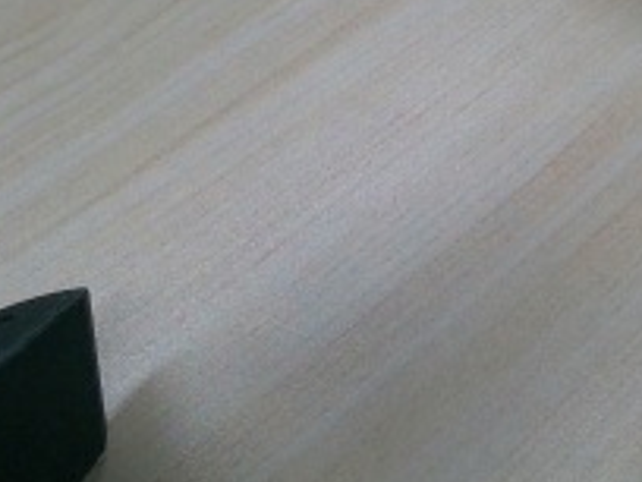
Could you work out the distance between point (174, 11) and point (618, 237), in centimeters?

9.6 centimeters

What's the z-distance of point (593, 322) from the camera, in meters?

0.105 meters

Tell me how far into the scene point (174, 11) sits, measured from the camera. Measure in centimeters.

14.1 centimeters

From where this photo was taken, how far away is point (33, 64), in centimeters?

13.7 centimeters

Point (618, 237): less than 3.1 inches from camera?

no

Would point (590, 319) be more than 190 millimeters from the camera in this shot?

no

